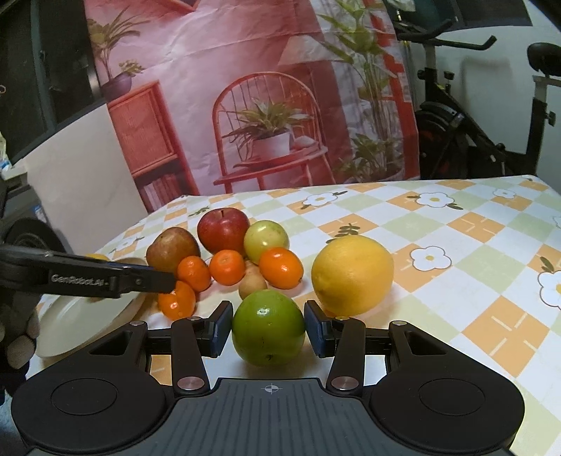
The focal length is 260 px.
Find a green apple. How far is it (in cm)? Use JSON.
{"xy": [265, 235], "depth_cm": 27.3}
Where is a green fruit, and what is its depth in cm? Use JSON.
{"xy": [267, 325], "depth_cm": 13.3}
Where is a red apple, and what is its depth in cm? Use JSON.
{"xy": [221, 230], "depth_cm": 29.4}
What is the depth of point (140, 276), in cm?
19.1
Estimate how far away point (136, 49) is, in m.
0.676
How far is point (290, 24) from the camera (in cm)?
76.6
